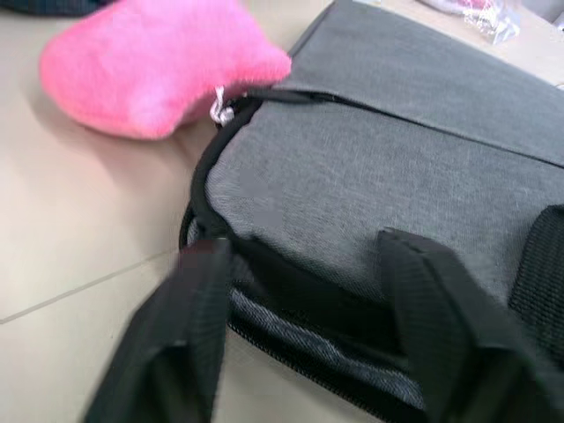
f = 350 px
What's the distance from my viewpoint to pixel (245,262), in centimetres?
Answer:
About 10.0 cm from the camera.
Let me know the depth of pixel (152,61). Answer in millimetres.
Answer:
It's roughly 155 mm from the lens.
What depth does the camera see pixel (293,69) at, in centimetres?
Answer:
Maybe 17.0 cm.
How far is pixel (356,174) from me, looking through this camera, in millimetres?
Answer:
Depth: 121 mm.
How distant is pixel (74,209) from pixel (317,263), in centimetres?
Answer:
11.2 cm or so.
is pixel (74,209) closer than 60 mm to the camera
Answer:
no
